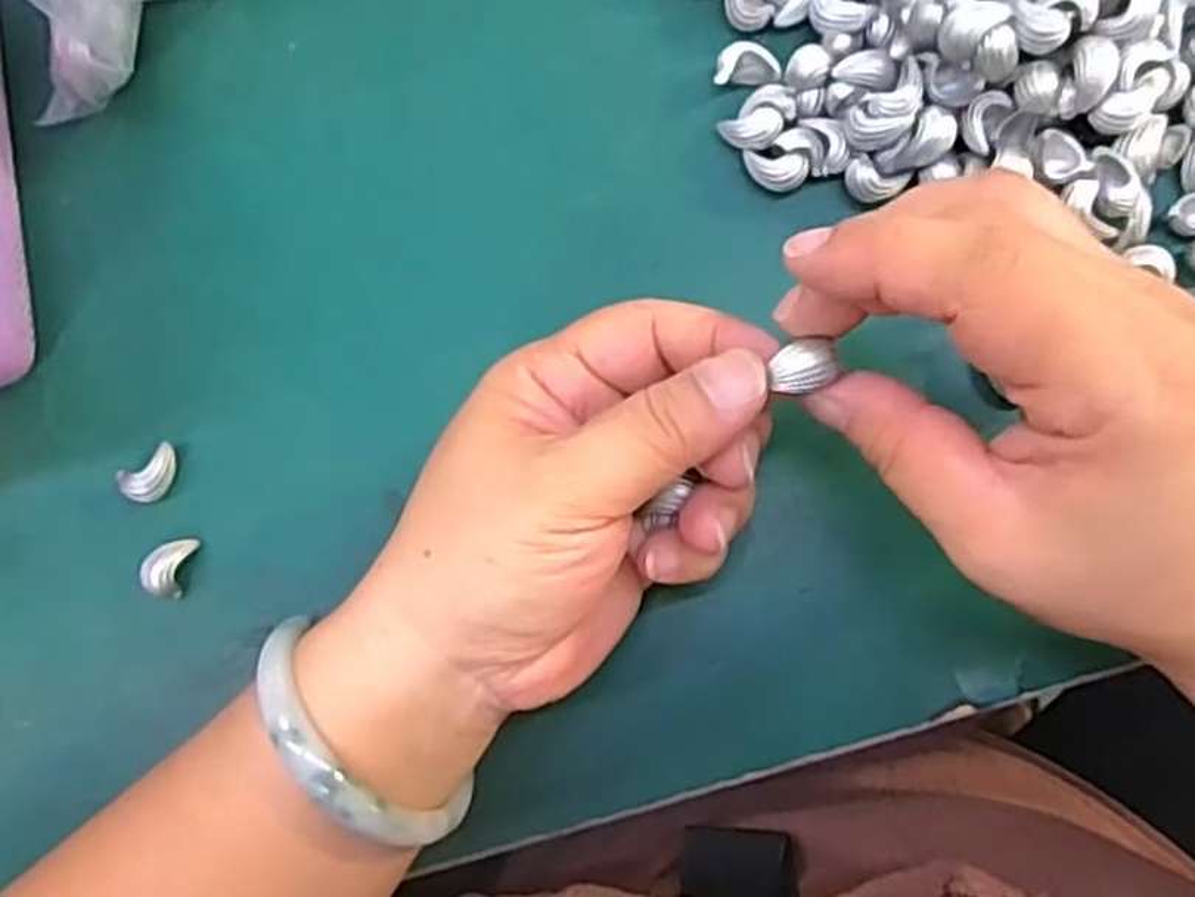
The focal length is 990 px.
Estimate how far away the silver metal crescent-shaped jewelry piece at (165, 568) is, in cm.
31.0
